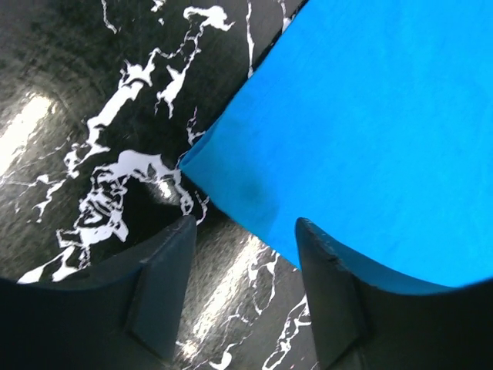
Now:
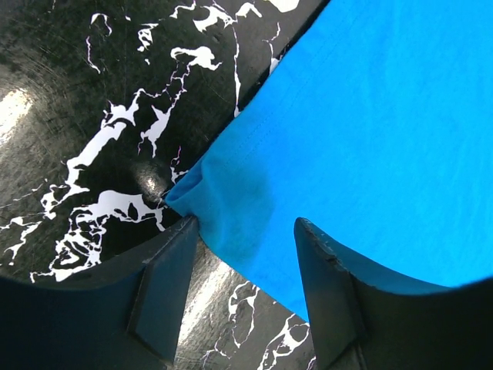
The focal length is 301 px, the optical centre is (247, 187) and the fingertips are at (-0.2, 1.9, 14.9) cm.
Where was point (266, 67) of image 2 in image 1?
[279, 28]
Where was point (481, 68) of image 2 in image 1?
out of view
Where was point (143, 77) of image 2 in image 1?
[158, 37]
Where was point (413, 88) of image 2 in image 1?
[431, 48]
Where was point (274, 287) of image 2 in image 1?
[294, 253]
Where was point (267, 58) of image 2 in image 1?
[279, 18]
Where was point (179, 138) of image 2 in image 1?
[194, 99]
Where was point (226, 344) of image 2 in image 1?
[247, 310]
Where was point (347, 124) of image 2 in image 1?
[362, 86]
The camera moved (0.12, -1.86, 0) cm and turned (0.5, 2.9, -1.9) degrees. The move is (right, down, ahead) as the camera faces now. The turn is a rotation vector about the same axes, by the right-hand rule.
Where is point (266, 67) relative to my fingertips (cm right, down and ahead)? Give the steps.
Match in image 1: (279, 28)
Lens distortion: small
Without the rotation = (279, 28) rotated by (-0.5, -2.9, 1.9) degrees = (269, 33)
Shift in y = 33 - 67 = -34 px
Pixels from centre = 33 - 187 = -154 px
Depth = (focal length · move down - pixels from centre · move ahead) / shift = (301 · (-1.86) - (-154) · 0) / (-34) = (-559.86 - 0) / (-34) = -559.86 / (-34) = 16.5 cm
Right of the camera = (x - centre x) · depth / focal length = (266 - 247) · 16.5 / 301 = 1.0 cm
Down from the camera = (y - centre y) · depth / focal length = (67 - 187) · 16.5 / 301 = -6.6 cm
From the fingertips = (right, down, depth) - fingertips = (1.0, -6.6, 16.5) - (-0.2, 1.9, 14.9) = (1.2, -8.5, 1.6) cm
Between the fingers? no
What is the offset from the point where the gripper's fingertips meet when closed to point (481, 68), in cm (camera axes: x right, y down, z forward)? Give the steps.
Match in image 1: out of view, so can't triangulate
Depth by eye ≈ 24.4 cm
Right of the camera ≈ 19.2 cm
Down from the camera ≈ -9.8 cm
From the fingertips = (right, down, depth) - fingertips = (19.2, -9.8, 24.4) - (-0.2, 1.9, 14.9) = (19.4, -11.7, 9.5) cm
Between the fingers? no
